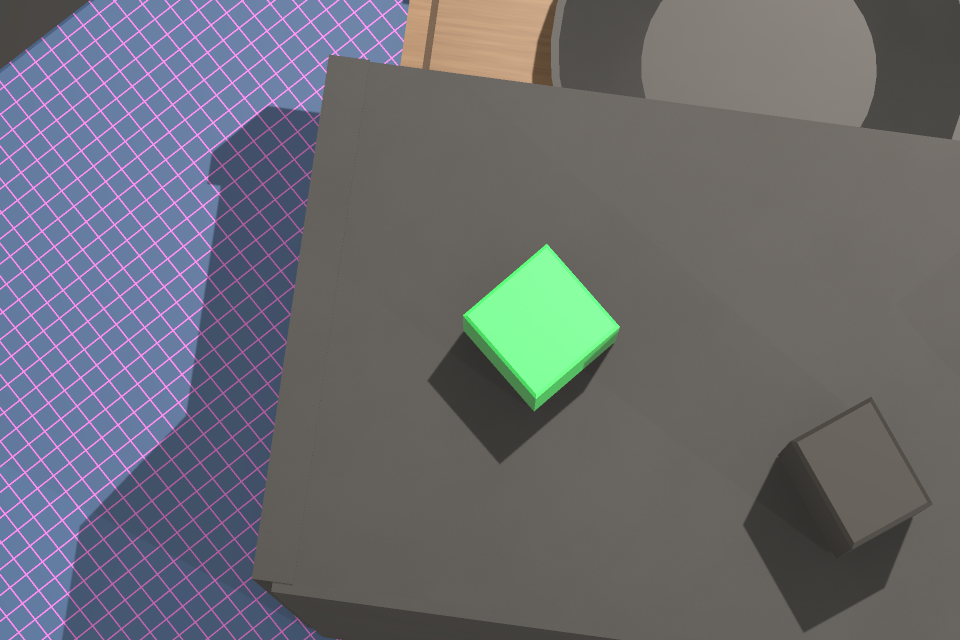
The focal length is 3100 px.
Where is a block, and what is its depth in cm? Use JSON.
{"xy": [854, 477], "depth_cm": 102.2}
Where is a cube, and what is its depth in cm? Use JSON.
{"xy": [540, 327], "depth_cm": 104.0}
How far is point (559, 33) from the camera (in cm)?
115.3
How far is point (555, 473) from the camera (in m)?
1.070
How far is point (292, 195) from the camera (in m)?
1.440
